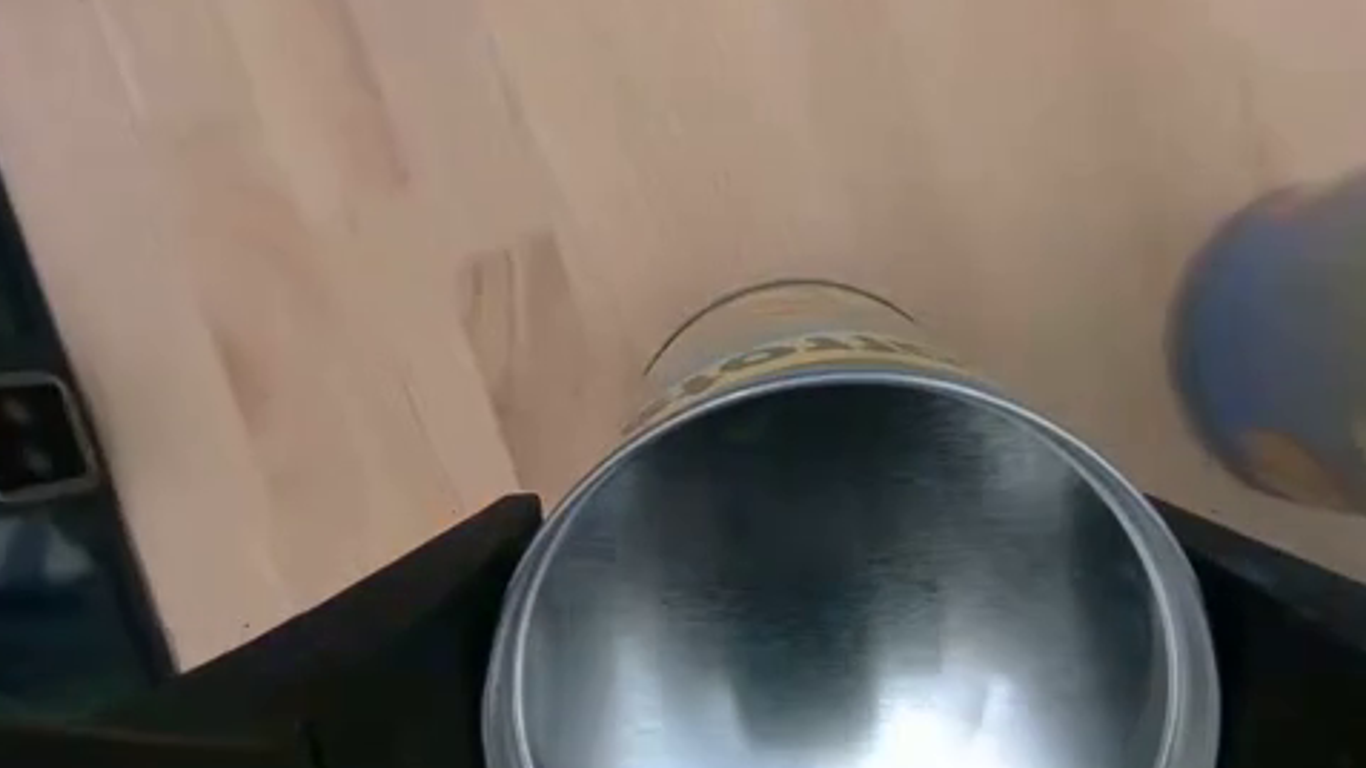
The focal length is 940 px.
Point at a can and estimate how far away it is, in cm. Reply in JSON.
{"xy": [857, 674], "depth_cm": 9.3}
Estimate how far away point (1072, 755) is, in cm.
9.2
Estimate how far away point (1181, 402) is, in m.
0.195
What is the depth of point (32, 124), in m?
0.351
